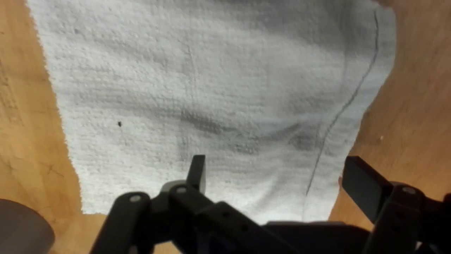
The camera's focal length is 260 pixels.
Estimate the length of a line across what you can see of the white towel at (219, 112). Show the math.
True size ≈ 22.7 cm
Edge pixels: (59, 112), (364, 112)
Size in the image = 364 − 59 = 305 px
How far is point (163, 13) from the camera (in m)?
0.156
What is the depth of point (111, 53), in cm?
17.1
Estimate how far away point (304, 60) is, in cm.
16.5
